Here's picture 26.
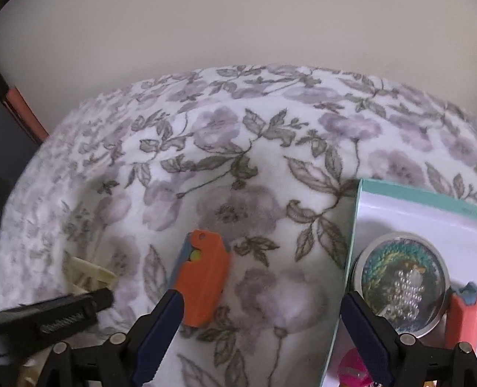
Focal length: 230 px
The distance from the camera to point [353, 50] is 28 cm.
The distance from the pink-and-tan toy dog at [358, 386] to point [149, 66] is 64 cm.
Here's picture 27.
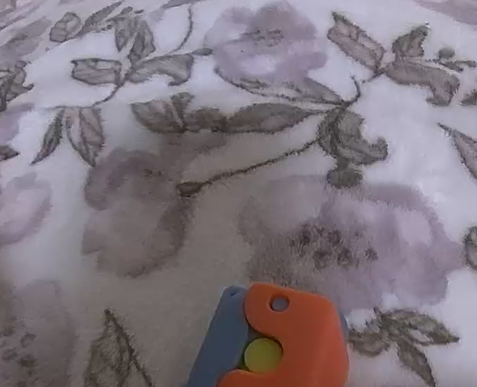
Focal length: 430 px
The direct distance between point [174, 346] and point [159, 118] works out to 11 cm.
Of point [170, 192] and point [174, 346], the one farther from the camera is point [170, 192].
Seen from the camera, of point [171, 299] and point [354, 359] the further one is point [171, 299].
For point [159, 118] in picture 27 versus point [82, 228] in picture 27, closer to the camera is point [82, 228] in picture 27.
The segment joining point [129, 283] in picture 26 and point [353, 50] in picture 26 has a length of 43 cm.
